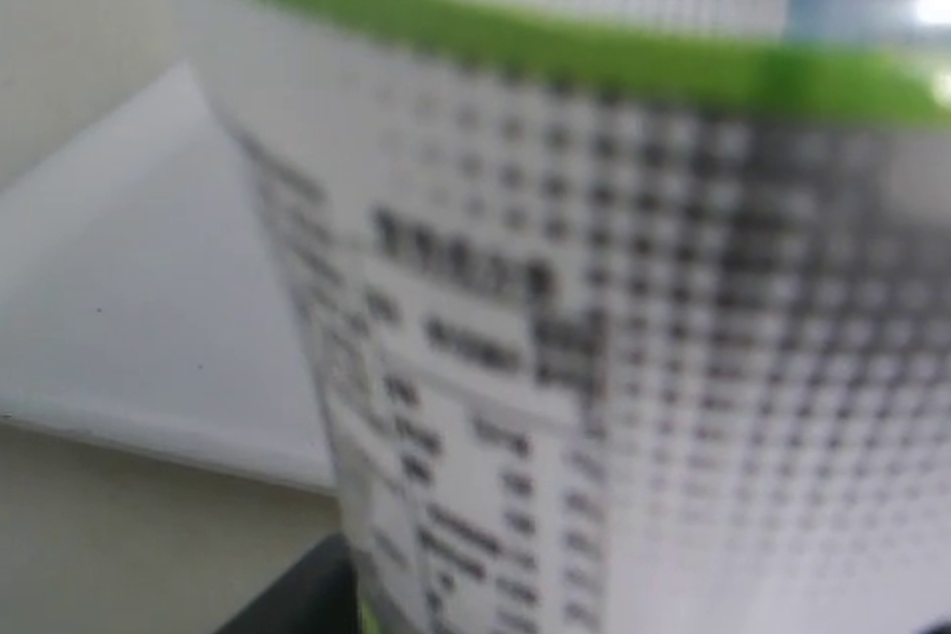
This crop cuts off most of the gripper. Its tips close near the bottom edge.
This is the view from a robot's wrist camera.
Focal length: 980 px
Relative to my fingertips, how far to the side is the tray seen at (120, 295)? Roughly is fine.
left 12 centimeters

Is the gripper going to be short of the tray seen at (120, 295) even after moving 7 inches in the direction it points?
no

